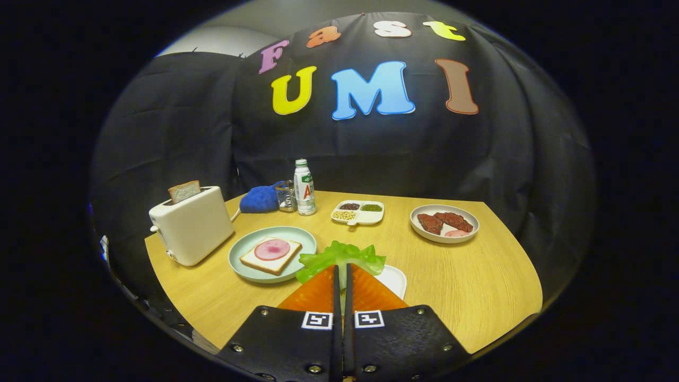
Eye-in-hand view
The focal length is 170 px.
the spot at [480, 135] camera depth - 18.8in.
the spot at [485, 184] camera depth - 20.8in.
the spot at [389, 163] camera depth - 26.3in.
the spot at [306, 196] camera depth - 20.4in.
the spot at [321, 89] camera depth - 26.5in.
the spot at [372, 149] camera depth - 26.7in.
